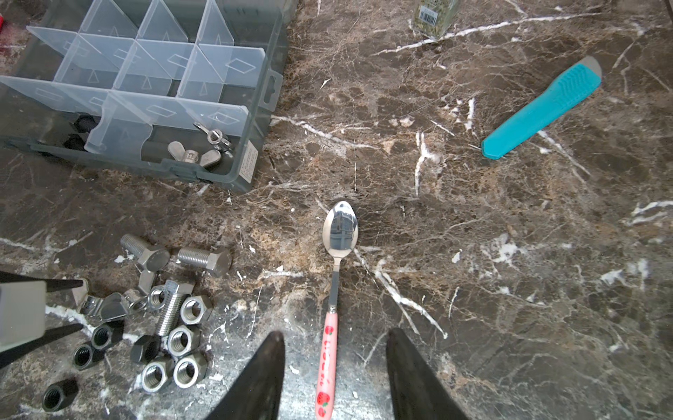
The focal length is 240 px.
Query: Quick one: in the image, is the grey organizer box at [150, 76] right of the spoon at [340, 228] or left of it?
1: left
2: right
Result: 1
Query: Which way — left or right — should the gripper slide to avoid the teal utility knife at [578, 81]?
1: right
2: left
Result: 2
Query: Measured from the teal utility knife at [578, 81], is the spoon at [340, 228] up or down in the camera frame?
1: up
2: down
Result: 2
